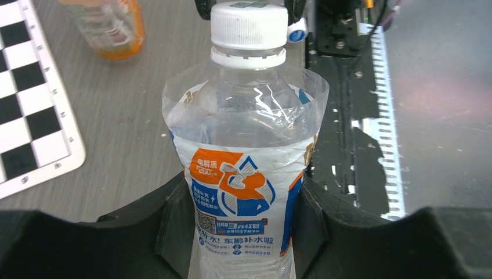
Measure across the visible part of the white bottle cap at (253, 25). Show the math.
Actual size ≈ 2.8 cm
Edges: (210, 25), (287, 25)
Apparent size = 287 − 210 = 77 px
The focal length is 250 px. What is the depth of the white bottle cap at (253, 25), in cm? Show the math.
Depth = focal length × actual size ÷ apparent size = 250 × 2.8 ÷ 77 = 9.1 cm
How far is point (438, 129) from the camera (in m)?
0.373
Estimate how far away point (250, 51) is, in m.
0.091
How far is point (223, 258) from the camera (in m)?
0.123
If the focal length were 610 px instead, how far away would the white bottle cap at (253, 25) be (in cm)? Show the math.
Depth = focal length × actual size ÷ apparent size = 610 × 2.8 ÷ 77 = 22.2 cm
